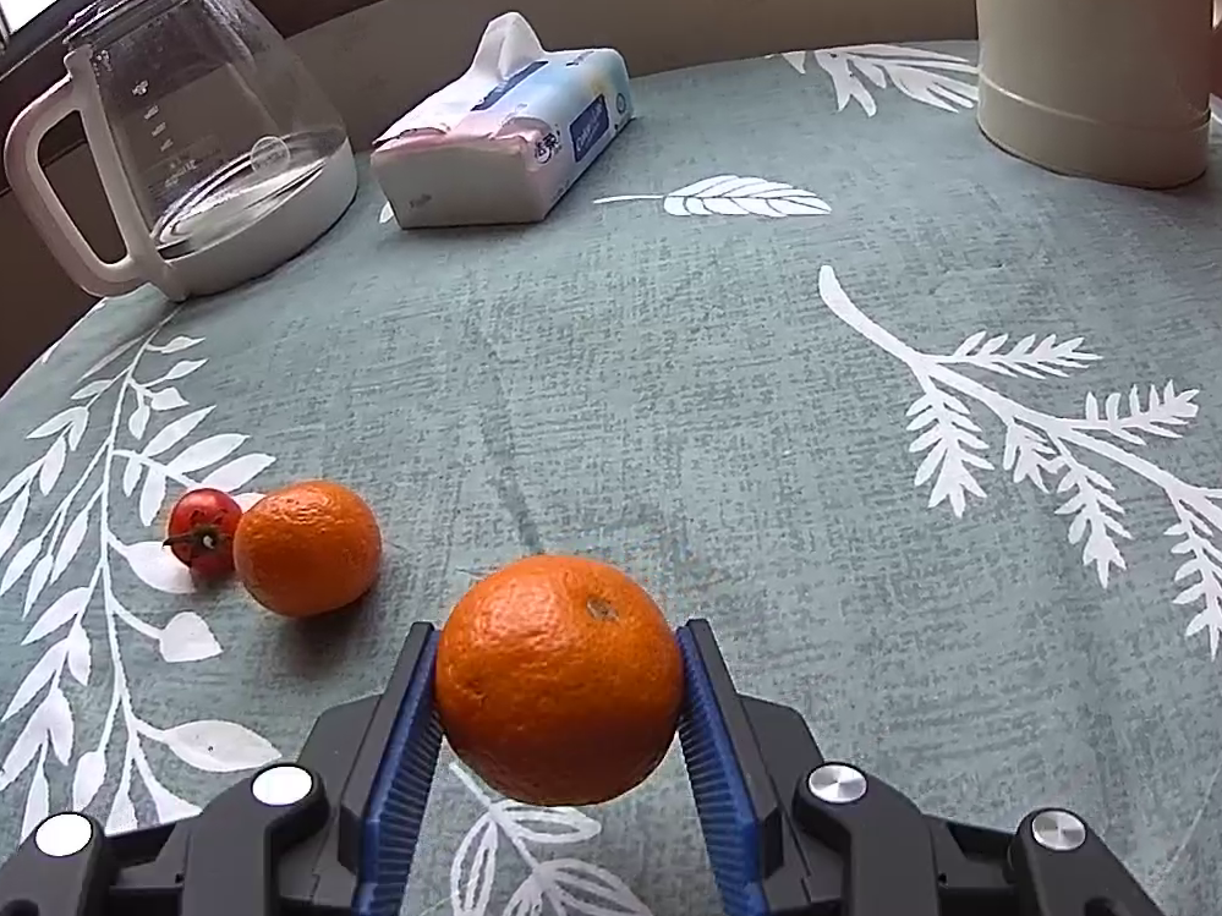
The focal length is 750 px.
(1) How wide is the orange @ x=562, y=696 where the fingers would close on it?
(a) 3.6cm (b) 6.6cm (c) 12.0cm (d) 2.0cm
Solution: a
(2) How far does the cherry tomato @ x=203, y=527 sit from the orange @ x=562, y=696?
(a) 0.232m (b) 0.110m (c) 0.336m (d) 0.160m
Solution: d
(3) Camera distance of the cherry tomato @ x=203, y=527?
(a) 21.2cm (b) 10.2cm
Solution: a
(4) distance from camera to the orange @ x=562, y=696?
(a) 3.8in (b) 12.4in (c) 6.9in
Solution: a
